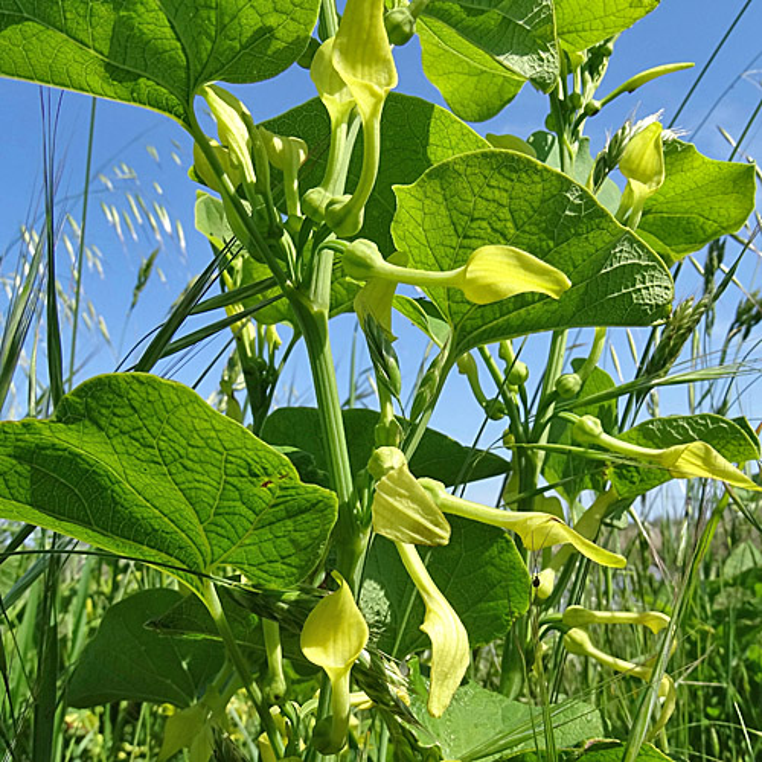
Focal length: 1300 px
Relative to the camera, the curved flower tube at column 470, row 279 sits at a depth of 0.25 meters.
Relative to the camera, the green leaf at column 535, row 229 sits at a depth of 0.30 meters.
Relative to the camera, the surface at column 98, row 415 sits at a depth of 0.25 meters.
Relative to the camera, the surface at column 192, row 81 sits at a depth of 0.29 meters.
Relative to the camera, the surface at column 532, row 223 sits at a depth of 0.30 meters.
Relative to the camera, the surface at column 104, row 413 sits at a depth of 0.25 meters.
